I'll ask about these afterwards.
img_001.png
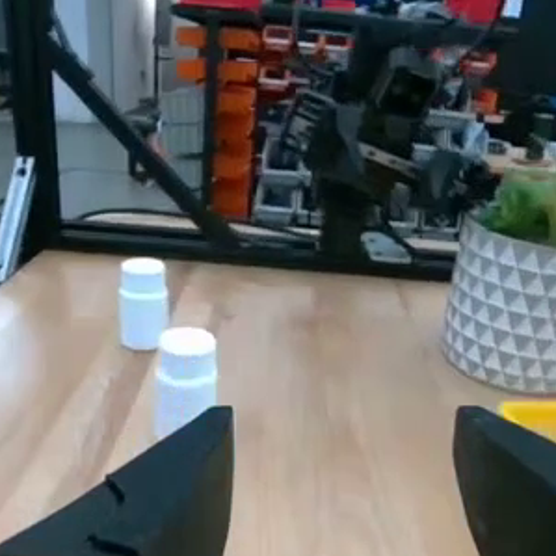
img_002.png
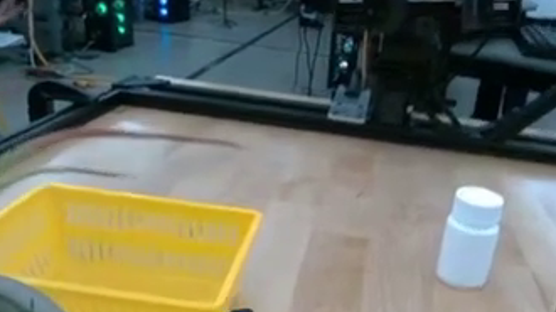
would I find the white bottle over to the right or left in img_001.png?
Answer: left
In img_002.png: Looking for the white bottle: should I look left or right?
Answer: right
